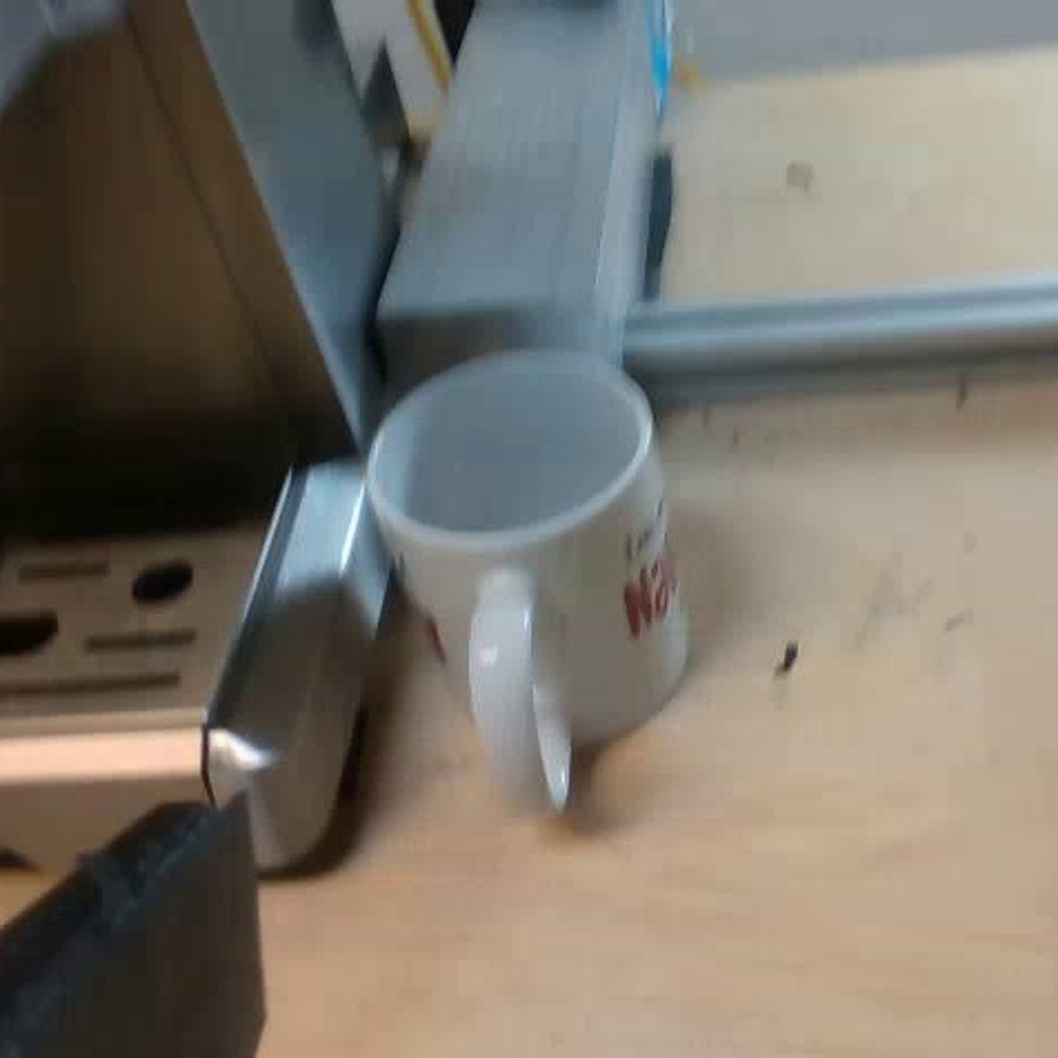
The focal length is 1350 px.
The true length of the white ceramic mug, not its pixel size, is 12.0 centimetres.
From the look of it, the white ceramic mug is 36.5 centimetres from the camera.
Width-wise, the white ceramic mug comes in at 7.0 centimetres.
